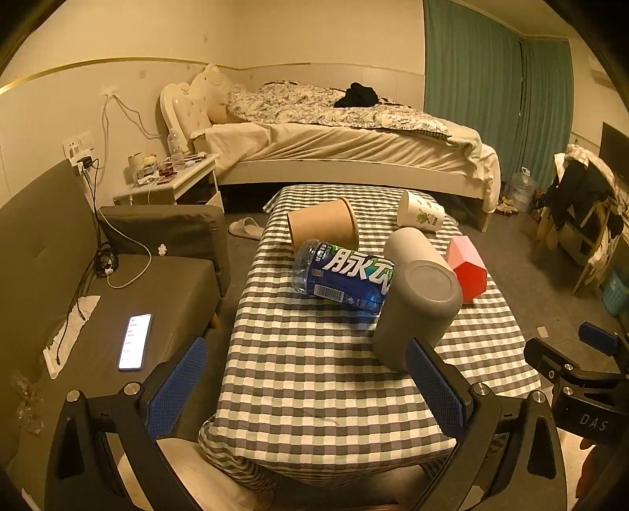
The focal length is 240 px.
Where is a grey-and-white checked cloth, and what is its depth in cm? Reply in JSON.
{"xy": [309, 407], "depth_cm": 20.2}
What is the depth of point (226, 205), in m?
1.60
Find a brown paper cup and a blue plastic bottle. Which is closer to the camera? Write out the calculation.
Brown paper cup: at (330, 222), depth ~ 31.9 cm
Blue plastic bottle: at (326, 270), depth ~ 26.1 cm
Compare the depths: 26.1 < 31.9
Closer: blue plastic bottle
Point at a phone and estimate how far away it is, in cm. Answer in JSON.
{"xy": [132, 353], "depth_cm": 43.3}
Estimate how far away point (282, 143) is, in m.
1.21
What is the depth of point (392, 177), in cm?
125.7
